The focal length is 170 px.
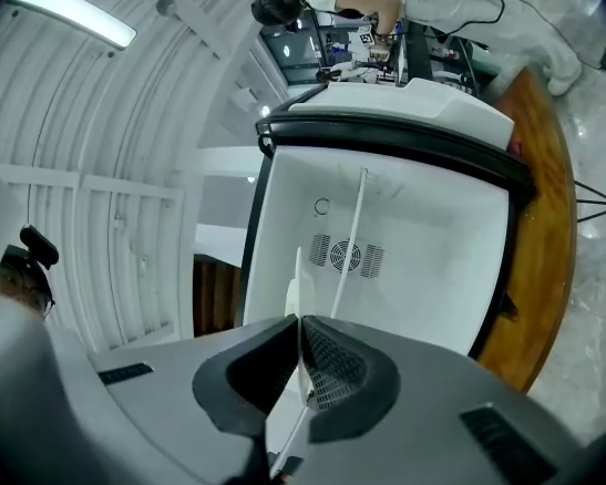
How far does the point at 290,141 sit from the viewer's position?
312 millimetres

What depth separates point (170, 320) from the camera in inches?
82.84

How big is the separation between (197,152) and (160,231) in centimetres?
123.1

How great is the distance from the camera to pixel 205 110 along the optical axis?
66.69 inches

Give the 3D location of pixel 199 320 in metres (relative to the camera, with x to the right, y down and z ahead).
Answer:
(-1.867, 1.446, 2.636)

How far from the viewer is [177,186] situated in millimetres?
1871

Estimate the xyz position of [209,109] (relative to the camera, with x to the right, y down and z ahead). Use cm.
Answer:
(-126.1, -180.9, 171.6)

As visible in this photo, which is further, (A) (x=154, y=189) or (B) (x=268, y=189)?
(A) (x=154, y=189)

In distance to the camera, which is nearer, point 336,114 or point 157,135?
point 336,114

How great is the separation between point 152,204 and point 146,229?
0.34 meters

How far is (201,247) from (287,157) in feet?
7.83

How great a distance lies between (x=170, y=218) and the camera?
1.90m

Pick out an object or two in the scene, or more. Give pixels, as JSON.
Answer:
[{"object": "plate", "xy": [298, 280]}]

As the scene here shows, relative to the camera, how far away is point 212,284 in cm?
276.4

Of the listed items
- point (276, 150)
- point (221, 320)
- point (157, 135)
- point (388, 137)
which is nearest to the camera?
point (388, 137)

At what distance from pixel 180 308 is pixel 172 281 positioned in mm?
454

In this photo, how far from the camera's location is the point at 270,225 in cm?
38.3

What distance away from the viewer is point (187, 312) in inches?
88.95
